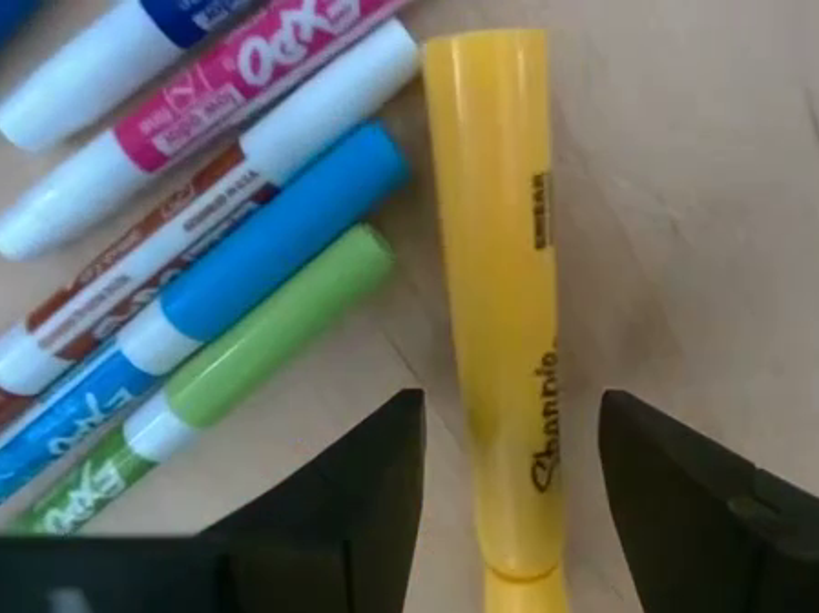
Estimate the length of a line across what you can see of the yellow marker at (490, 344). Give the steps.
Real size ≈ 1.7 cm
Opposite edges: (454, 346), (556, 341)
Size in the image = √((556 − 454)² + (346 − 341)²) = 102 px
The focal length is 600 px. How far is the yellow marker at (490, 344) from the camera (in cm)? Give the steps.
Distance = focal length × real size / size in the image = 600 × 1.7 / 102 = 10.0 cm
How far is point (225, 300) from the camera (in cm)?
10.9
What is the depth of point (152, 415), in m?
0.117
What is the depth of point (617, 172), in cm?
11.5
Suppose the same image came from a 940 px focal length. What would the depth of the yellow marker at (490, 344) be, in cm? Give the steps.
Distance = focal length × real size / size in the image = 940 × 1.7 / 102 = 15.7 cm
